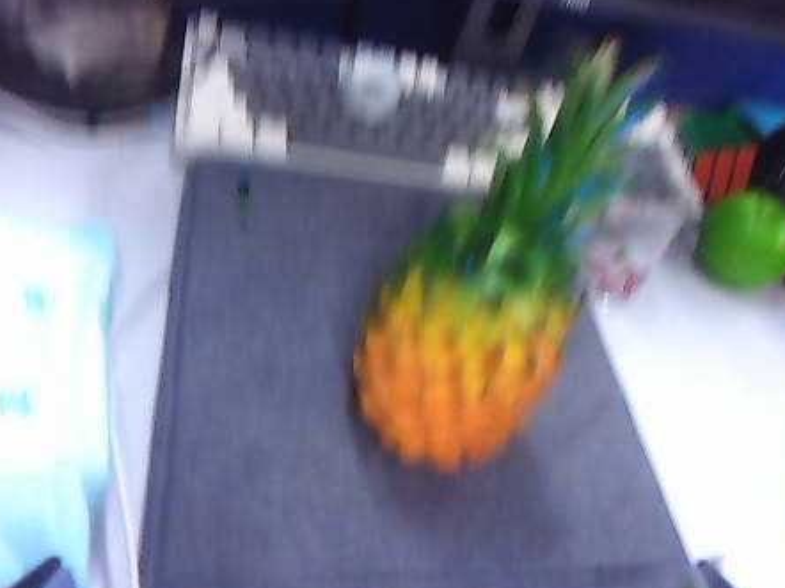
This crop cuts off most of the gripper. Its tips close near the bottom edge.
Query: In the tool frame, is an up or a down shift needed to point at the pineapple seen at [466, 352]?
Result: Down
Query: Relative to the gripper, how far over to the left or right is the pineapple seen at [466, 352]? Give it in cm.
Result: 1.3cm to the right
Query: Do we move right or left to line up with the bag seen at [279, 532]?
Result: Left
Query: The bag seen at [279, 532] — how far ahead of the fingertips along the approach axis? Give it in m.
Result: 0.194m
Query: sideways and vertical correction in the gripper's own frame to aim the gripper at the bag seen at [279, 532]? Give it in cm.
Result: 7.2cm to the left, 21.2cm down
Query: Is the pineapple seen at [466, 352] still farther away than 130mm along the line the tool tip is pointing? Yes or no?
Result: Yes
